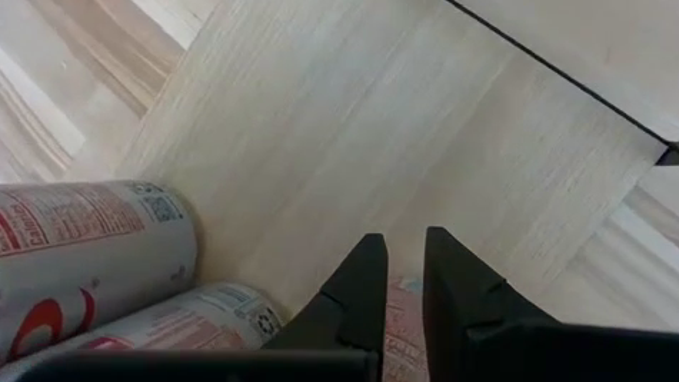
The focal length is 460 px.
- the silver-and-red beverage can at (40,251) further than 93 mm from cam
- Yes
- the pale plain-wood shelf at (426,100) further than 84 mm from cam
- Yes
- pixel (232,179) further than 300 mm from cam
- No
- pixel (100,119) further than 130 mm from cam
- Yes
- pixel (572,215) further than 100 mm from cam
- Yes
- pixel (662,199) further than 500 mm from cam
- No
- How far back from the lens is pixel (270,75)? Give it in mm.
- 217 mm
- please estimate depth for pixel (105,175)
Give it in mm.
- 298 mm
